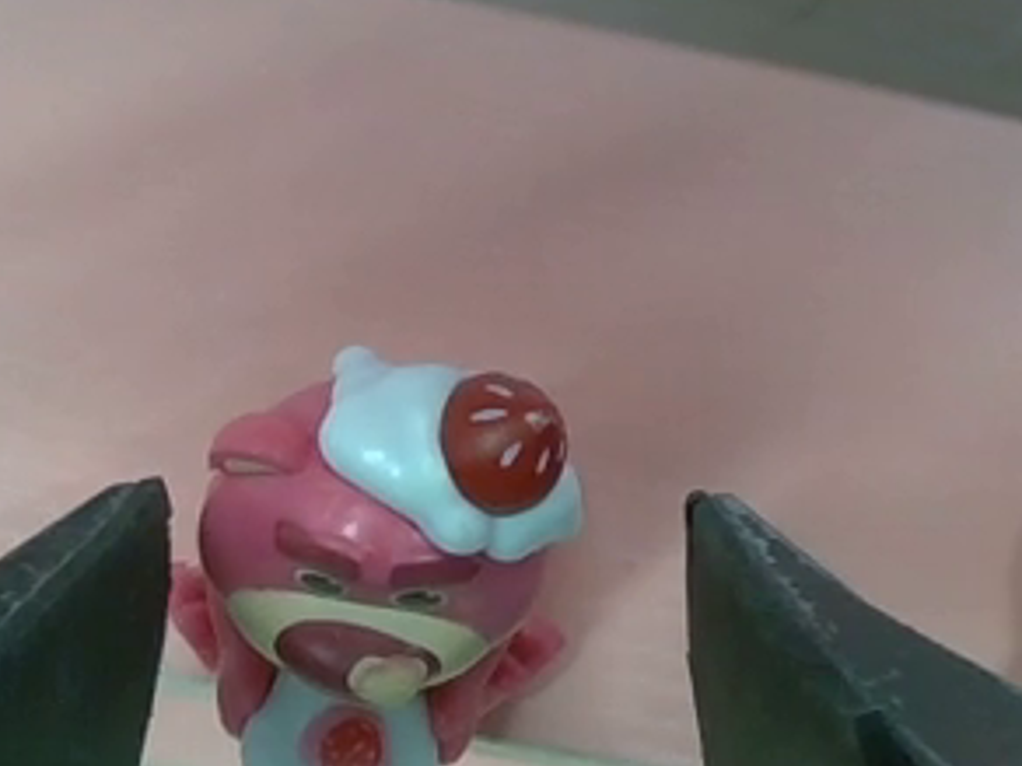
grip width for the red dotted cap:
1.1 centimeters.
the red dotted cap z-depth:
12.4 centimeters.
